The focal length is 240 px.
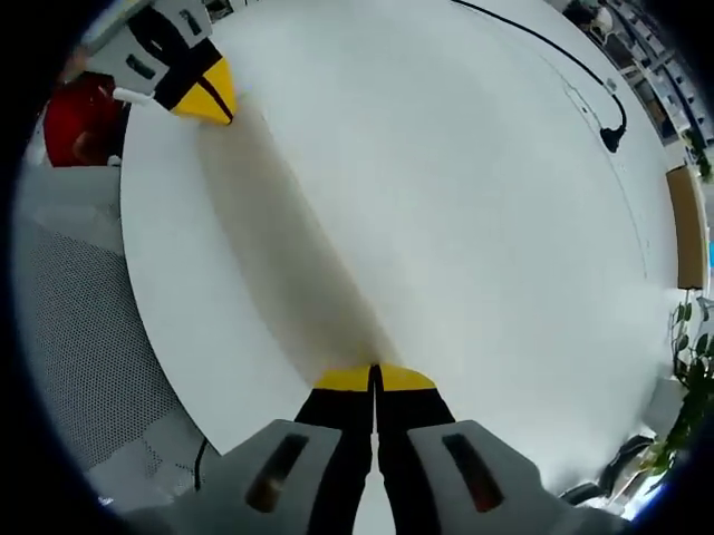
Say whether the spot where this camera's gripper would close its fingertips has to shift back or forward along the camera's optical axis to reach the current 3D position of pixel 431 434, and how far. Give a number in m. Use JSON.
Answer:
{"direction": "back", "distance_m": 0.074}

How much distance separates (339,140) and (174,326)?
21.1 centimetres

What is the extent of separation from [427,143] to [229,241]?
6.55 inches

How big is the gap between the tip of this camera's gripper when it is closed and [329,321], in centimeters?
4.6

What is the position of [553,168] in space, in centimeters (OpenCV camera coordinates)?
(17.4, -8.7, 15.9)

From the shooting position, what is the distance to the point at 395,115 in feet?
0.527

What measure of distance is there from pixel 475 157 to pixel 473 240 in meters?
0.067

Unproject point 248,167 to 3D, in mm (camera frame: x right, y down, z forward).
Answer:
(-93, -73, 155)

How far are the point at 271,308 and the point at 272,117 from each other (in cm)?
15.5

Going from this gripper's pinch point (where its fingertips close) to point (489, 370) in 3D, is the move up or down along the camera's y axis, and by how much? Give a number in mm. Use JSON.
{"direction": "down", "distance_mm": 28}

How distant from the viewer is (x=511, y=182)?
157mm

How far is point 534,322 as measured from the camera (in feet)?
0.494

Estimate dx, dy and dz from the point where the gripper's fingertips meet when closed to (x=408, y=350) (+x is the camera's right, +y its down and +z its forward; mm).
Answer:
(16, 5, 23)

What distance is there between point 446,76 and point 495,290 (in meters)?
0.198

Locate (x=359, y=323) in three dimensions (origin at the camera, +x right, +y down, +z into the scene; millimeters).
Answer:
(-6, 41, 151)

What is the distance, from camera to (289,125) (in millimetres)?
161

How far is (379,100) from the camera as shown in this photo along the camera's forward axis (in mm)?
162

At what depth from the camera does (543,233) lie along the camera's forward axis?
0.508ft

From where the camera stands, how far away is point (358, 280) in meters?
0.153

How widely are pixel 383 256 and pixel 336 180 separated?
0.206 feet

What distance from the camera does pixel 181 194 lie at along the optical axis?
0.158 m

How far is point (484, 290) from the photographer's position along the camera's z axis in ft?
0.500
